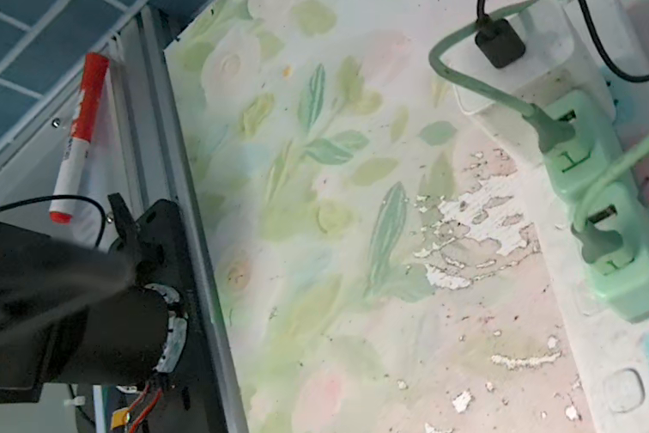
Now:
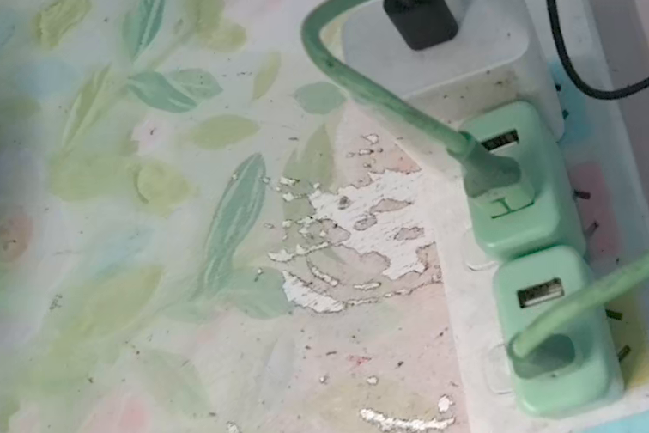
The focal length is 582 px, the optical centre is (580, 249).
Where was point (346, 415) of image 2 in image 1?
[481, 362]
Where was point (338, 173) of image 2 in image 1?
[457, 185]
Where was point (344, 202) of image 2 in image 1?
[463, 205]
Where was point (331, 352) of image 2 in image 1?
[465, 317]
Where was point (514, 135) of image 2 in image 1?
[572, 113]
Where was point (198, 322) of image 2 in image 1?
[369, 311]
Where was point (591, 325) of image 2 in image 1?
[638, 231]
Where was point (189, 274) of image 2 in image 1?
[359, 277]
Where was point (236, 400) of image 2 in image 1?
[401, 363]
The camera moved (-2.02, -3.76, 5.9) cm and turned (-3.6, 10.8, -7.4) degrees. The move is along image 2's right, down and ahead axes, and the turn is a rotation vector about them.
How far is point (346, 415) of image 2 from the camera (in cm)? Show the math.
In image 1: (481, 362)
Lens distortion: small, but non-square pixels can throw off triangulation
Depth ≈ 23.9 cm
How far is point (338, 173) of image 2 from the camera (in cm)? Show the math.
In image 1: (457, 185)
Lens distortion: small
Without the rotation = (457, 185) rotated by (3.6, -10.8, 7.4) degrees = (347, 119)
Shift in y = 119 - 173 = -54 px
Pixels from centre = 119 - 249 = -130 px
Depth = (focal length × move down - pixels from centre × move ahead) / shift = (582 × (-3.76) - (-130) × 5.9) / (-54) = (-2188.32 - (-767)) / (-54) = -1421.32 / (-54) = 26.3 cm
